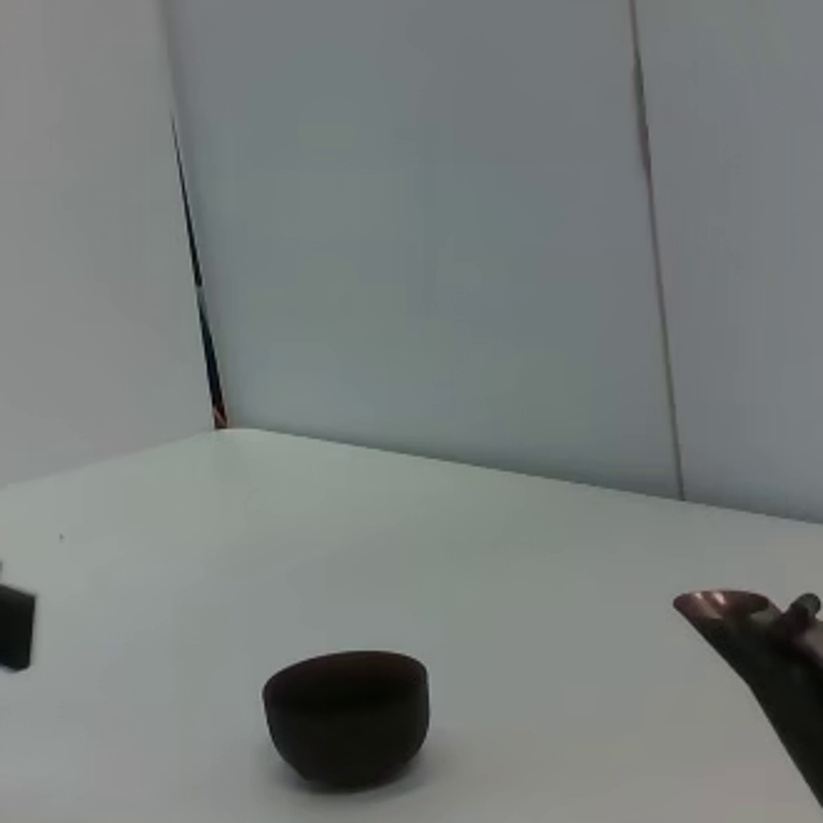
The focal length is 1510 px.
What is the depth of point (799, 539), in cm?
64.2
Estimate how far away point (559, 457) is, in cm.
77.9
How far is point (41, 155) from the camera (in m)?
0.914
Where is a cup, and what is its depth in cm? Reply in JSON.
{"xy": [347, 717], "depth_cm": 44.4}
